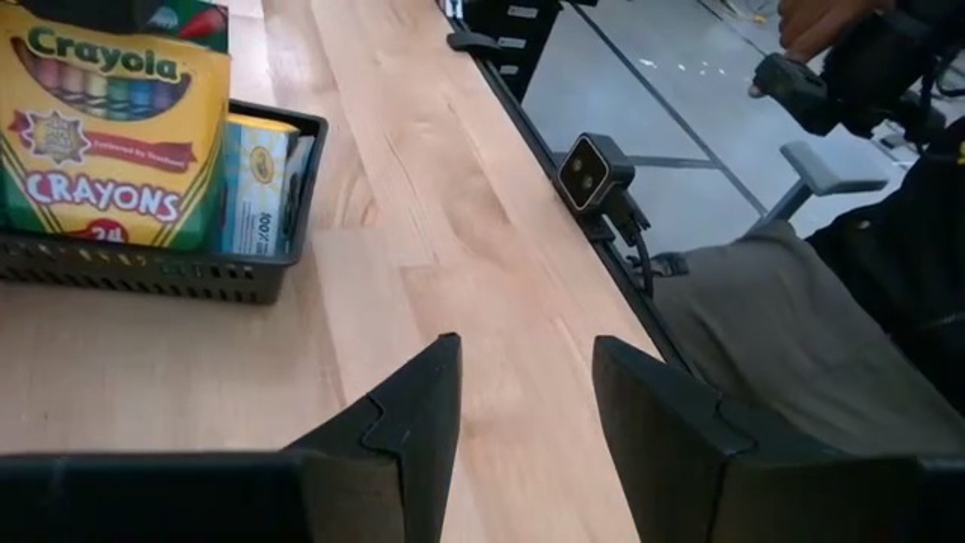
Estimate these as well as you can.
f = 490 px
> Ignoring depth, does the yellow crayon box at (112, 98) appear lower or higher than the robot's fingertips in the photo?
higher
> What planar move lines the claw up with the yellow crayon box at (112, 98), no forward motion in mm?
left 158, up 56
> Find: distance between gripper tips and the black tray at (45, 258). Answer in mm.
231
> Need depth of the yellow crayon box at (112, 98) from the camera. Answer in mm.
191
